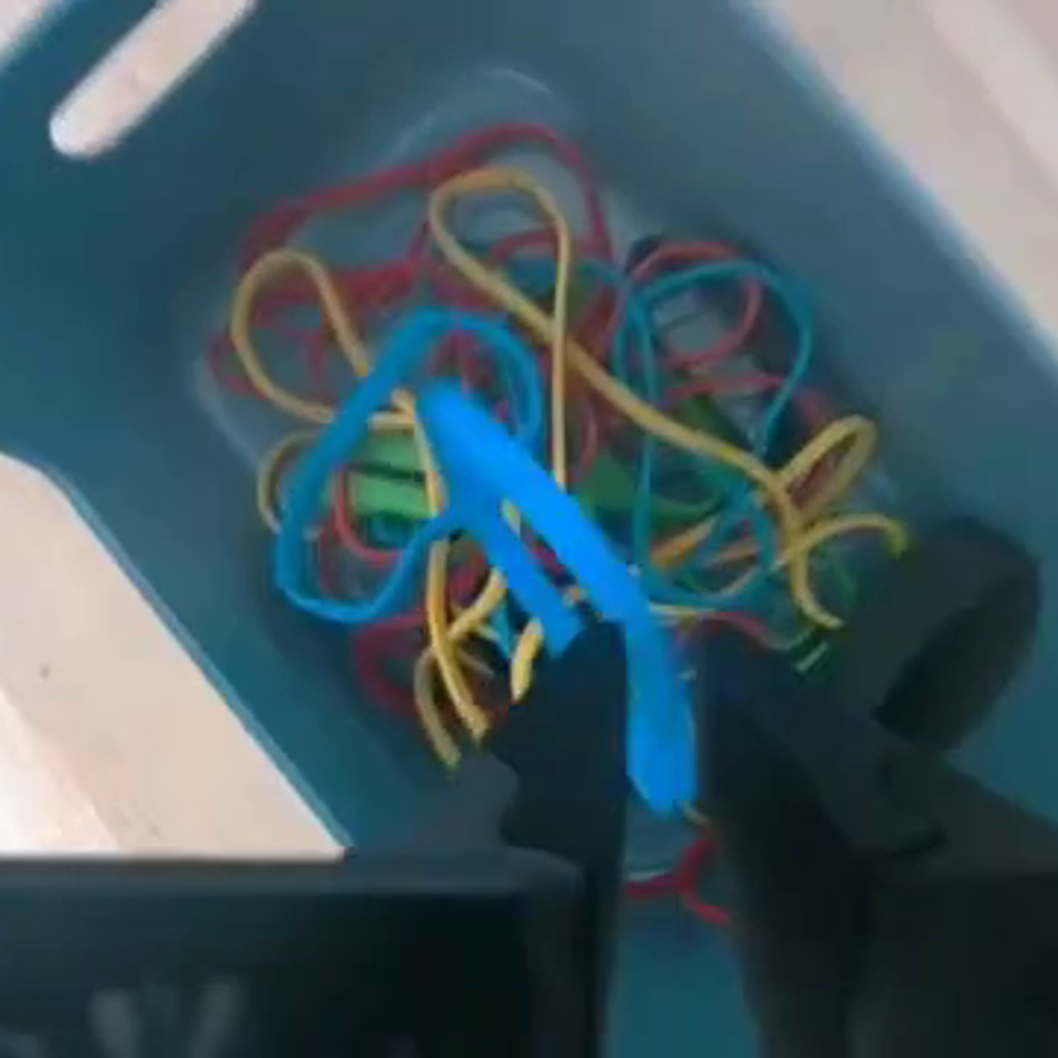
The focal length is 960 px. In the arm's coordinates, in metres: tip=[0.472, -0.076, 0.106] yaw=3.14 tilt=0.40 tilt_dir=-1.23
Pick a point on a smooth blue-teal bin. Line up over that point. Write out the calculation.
Smooth blue-teal bin: at (42, 274)
Spot straight below the gripper: (669, 623)
Offset right in the image ≈ -0.113 m
Offset up in the image ≈ 0.067 m
Image right, in the arm's axes = (cos(yaw), sin(yaw)) = (cos(3.14), sin(3.14)) = (-1.000, 0.002)
Image up, in the arm's axes = (-sin(yaw), cos(yaw)) = (-0.002, -1.000)
Move = offset right × image right + offset up × image up = -0.113 × (-1.000, 0.002) + 0.067 × (-0.002, -1.000) = (0.113, -0.067) m
Goal = tip + move = (0.472, -0.076) + (0.113, -0.067) = (0.585, -0.143) m
Length of the move = √(0.113² + (-0.067)²) = 0.131 m
Lined up before the move (within 0.02 m)? 0.131 ≥ 0.02, so no
